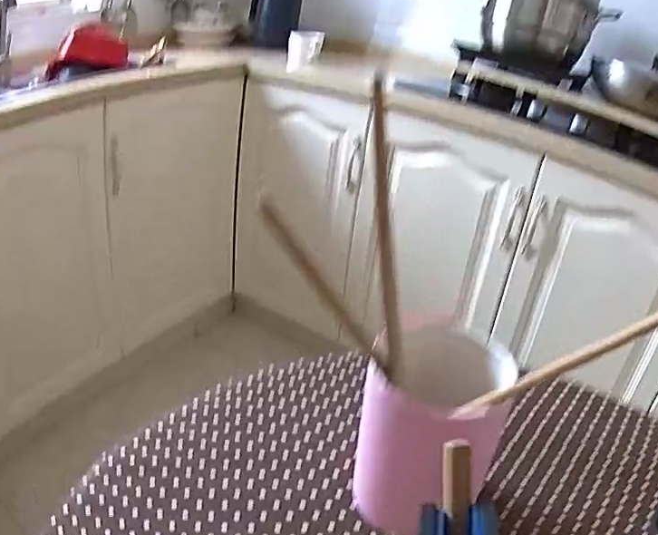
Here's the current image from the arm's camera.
the chopstick at (456, 499)-the point at (7, 217) closer to camera - the chopstick at (456, 499)
the point at (25, 368)-the pink cup at (424, 443) closer to camera - the pink cup at (424, 443)
the point at (254, 141)-the point at (48, 189) closer to camera - the point at (48, 189)
the point at (353, 178)-the point at (518, 514) closer to camera - the point at (518, 514)
